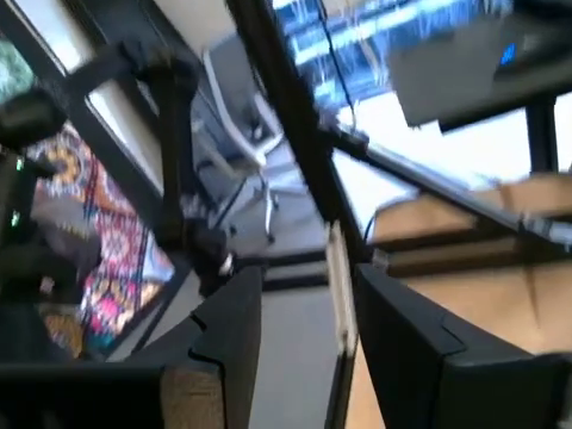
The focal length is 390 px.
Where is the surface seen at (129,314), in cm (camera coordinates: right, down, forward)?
(-83.2, 52.8, 201.6)

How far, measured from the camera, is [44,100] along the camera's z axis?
318mm

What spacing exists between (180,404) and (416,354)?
0.046 m

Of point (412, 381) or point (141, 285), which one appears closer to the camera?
point (412, 381)

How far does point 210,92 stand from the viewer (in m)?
1.988

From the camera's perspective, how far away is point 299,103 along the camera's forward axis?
0.409m

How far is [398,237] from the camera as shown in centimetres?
55.8

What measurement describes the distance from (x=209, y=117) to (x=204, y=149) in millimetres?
211

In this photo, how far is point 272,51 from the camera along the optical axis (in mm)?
383

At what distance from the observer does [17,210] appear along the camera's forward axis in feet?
1.060

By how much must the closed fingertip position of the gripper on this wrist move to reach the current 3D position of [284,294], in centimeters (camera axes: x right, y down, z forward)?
(-1.0, 10.4, 47.9)

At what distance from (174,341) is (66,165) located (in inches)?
82.66

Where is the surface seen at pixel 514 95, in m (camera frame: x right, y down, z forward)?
(0.394, -0.205, 0.678)

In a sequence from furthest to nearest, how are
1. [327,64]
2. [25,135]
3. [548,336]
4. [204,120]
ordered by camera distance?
1. [327,64]
2. [204,120]
3. [548,336]
4. [25,135]

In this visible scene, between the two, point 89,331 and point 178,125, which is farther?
point 89,331

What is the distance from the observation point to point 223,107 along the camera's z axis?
203.5 centimetres

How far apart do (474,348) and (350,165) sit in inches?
15.34

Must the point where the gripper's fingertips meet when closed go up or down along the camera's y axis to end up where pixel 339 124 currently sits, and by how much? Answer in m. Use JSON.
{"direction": "up", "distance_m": 0.117}

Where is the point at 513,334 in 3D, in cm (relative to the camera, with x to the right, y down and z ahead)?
(22.9, 12.1, 39.7)

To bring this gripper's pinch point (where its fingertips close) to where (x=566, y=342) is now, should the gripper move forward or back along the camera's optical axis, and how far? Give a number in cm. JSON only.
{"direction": "forward", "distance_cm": 25.9}

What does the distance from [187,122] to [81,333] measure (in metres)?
1.615

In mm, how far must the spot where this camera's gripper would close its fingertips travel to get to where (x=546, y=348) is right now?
372

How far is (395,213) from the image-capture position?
625 mm

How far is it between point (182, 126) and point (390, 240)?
0.346m

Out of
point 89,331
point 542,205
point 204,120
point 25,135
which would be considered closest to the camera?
point 25,135

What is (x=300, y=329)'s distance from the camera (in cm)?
51.8

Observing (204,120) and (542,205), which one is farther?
(204,120)
